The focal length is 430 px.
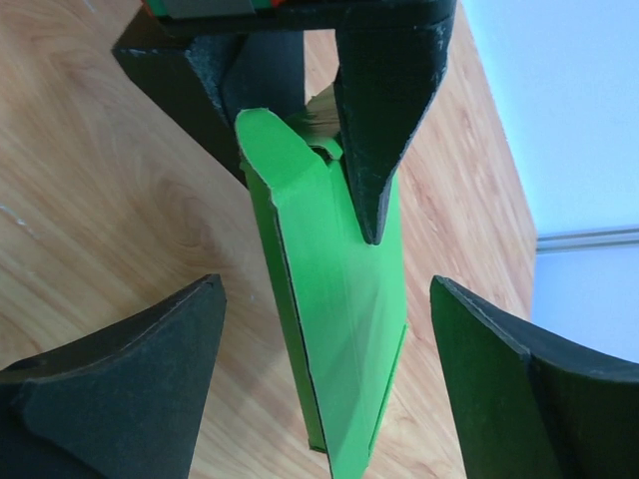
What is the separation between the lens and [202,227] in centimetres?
19.8

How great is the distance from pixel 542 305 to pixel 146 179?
777mm

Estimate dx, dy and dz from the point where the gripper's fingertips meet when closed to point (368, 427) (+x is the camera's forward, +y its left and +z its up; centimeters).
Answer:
(1.5, -2.1, -5.5)

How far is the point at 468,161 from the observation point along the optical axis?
0.526 meters

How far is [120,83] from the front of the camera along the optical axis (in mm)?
174

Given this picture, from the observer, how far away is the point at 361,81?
0.286ft

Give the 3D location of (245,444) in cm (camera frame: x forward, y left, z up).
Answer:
(20.5, 3.5, -9.8)

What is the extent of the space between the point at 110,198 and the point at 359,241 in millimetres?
99

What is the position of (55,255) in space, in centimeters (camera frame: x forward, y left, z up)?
(14.9, 9.1, -0.6)

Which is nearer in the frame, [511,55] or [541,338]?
[541,338]

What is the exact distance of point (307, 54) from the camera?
0.277 m

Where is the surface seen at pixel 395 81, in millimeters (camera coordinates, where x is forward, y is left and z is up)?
(85, -15, 32)

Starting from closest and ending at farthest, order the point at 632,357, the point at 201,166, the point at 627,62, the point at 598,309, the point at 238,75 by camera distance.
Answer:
the point at 238,75, the point at 201,166, the point at 627,62, the point at 632,357, the point at 598,309

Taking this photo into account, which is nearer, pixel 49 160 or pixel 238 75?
pixel 238 75

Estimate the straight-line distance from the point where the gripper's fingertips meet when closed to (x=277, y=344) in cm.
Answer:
9.1

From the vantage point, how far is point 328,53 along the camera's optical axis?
0.299 m

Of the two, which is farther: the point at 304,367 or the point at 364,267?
the point at 364,267

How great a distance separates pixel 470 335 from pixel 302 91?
9.5cm

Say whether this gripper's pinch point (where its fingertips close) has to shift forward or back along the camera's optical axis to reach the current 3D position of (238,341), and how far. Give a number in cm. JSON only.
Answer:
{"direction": "forward", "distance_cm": 5.9}

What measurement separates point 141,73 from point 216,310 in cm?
7.2

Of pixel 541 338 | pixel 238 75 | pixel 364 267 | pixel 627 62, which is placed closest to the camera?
pixel 541 338

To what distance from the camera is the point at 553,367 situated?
0.226ft

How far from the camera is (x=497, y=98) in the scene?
67.6 cm

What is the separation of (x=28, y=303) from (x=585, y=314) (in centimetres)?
80.8

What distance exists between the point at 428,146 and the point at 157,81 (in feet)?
1.188

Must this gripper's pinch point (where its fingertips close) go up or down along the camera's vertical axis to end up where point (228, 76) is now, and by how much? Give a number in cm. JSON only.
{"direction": "up", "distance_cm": 5.7}

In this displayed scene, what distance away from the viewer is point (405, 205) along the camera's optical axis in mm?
371
